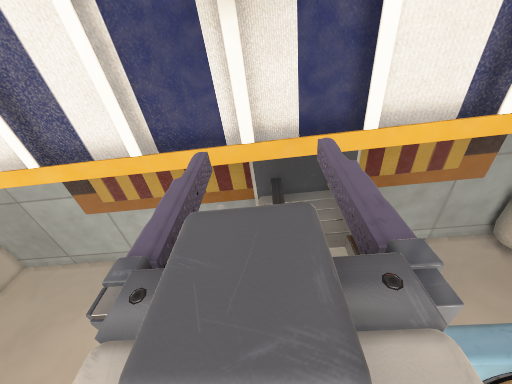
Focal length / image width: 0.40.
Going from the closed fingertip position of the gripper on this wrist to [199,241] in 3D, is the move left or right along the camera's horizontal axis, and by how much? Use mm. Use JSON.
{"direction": "left", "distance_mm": 16}

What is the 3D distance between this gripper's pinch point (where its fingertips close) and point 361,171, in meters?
0.074

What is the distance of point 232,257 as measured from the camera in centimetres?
4.0

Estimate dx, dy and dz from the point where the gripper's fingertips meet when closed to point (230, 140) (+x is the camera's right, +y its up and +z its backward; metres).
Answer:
(-0.056, 0.075, -0.269)

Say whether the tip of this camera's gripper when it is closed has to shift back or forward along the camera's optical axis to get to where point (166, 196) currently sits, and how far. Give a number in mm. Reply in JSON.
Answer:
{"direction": "back", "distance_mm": 47}

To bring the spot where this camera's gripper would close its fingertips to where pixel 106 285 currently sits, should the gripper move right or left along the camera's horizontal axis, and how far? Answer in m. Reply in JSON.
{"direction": "left", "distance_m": 0.057}

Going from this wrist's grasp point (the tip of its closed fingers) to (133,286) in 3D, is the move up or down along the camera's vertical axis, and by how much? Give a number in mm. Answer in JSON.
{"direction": "down", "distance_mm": 55}

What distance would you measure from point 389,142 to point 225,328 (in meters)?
0.435

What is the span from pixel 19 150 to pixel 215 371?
579 millimetres

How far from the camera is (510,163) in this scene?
4.386ft

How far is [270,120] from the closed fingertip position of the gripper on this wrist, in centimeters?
26.8

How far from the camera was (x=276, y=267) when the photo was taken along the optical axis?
0.121ft

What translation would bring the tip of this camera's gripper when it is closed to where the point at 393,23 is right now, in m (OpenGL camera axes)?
(0.175, 0.193, -0.122)

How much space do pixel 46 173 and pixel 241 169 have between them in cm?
98.2

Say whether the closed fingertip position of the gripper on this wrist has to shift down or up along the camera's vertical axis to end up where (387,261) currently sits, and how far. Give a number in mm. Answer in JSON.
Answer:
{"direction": "down", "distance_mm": 47}

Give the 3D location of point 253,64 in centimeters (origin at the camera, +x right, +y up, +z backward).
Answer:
(-0.4, 20.9, -35.9)

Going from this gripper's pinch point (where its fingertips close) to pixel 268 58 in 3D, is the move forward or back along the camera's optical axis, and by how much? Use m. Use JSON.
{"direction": "forward", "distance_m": 0.188}

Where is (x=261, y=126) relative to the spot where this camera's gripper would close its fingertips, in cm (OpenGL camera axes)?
(0.5, 9.7, -25.2)

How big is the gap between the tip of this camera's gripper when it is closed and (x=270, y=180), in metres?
1.010

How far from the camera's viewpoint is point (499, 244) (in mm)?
1596
